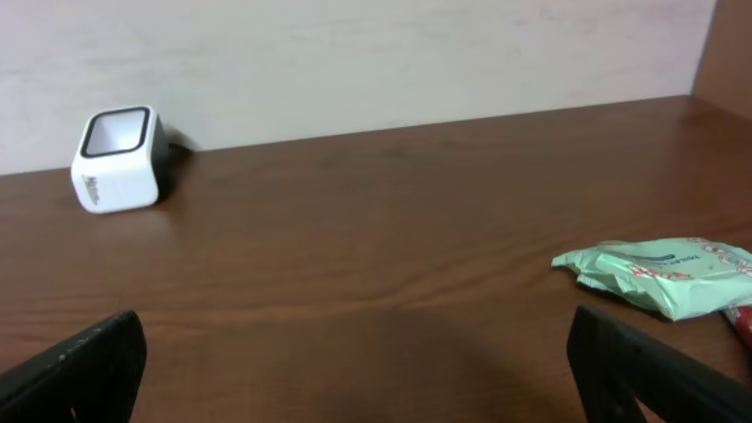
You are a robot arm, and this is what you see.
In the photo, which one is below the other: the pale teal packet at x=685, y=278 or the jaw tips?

the jaw tips

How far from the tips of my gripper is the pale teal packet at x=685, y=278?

approx 29.0 centimeters

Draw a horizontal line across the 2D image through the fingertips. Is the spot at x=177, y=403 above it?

no

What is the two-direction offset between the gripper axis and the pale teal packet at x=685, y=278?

right 22.2 centimeters, then down 9.6 centimeters

